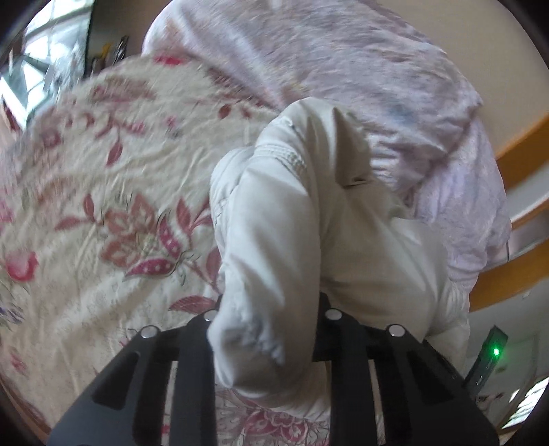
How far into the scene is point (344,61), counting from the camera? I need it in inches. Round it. about 10 inches
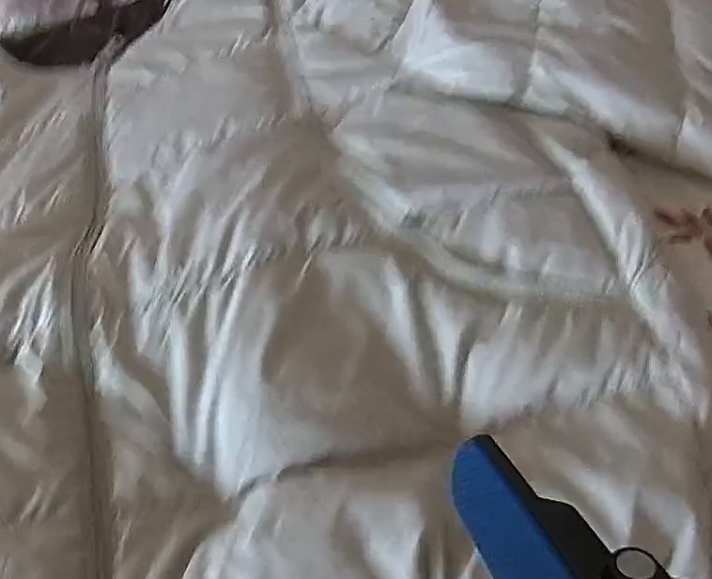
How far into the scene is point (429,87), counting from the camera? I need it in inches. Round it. about 13 inches
